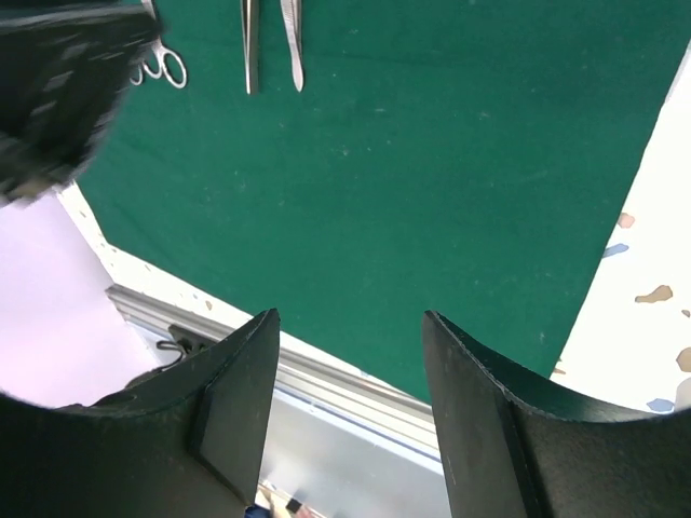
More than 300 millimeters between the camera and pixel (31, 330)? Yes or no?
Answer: yes
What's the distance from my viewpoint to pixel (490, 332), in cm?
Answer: 30.6 centimeters
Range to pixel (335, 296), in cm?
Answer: 38.6 centimeters
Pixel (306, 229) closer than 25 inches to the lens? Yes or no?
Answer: yes
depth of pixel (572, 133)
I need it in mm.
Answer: 198 millimeters
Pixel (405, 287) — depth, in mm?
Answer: 328 millimeters
